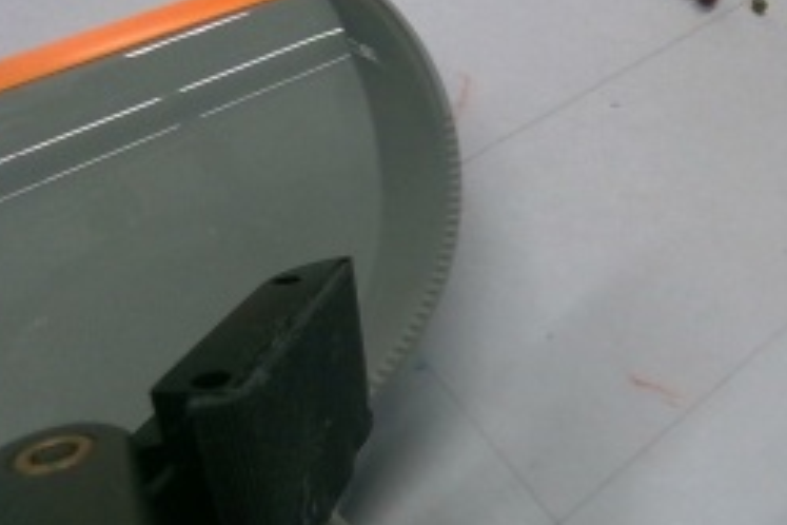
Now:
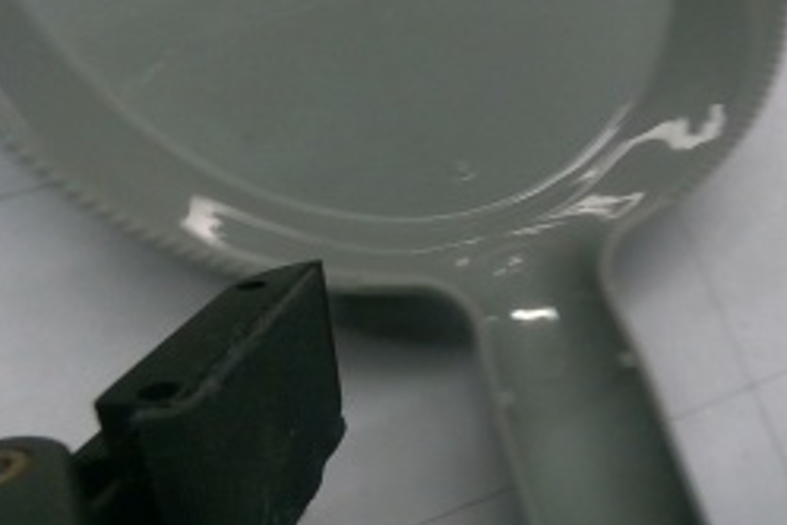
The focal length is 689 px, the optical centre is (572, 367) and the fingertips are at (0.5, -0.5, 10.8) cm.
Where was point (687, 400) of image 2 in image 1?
out of view
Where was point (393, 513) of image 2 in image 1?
out of view
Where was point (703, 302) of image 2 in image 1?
[486, 456]
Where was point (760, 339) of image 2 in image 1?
[554, 475]
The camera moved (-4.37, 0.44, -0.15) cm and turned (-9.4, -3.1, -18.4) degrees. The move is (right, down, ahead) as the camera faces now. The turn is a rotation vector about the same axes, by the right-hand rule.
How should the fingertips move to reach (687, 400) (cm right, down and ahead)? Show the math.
In image 1: out of view, so can't triangulate
Depth ≈ 15.7 cm
Right of the camera = (x - centre x) · depth / focal length = (687 - 572) · 15.7 / 689 = 2.6 cm
Down from the camera = (y - centre y) · depth / focal length = (400 - 367) · 15.7 / 689 = 0.8 cm
Offset = (right, down, depth) - fingertips = (2.6, 0.8, 15.7) - (0.5, -0.5, 10.8) = (2.1, 1.3, 4.9) cm
Between the fingers? no
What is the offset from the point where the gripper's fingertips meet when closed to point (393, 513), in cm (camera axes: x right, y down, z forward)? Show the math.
In image 1: out of view, so can't triangulate
Depth ≈ 14.1 cm
Right of the camera = (x - centre x) · depth / focal length = (393 - 572) · 14.1 / 689 = -3.7 cm
Down from the camera = (y - centre y) · depth / focal length = (513 - 367) · 14.1 / 689 = 3.0 cm
Offset = (right, down, depth) - fingertips = (-3.7, 3.0, 14.1) - (0.5, -0.5, 10.8) = (-4.2, 3.5, 3.3) cm
Between the fingers? no
